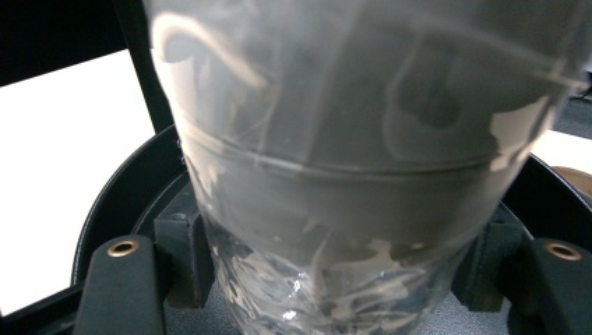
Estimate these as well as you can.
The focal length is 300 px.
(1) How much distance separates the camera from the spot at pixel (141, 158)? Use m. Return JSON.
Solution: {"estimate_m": 0.186}
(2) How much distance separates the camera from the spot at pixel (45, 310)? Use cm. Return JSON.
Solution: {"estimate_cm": 6.1}
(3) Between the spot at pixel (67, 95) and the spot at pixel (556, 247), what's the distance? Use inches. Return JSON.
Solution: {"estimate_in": 16.4}
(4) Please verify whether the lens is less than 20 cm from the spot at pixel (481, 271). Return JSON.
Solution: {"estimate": true}
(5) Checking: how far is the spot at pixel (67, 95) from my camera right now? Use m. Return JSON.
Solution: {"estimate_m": 0.330}
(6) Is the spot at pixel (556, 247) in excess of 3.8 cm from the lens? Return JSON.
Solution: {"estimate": true}
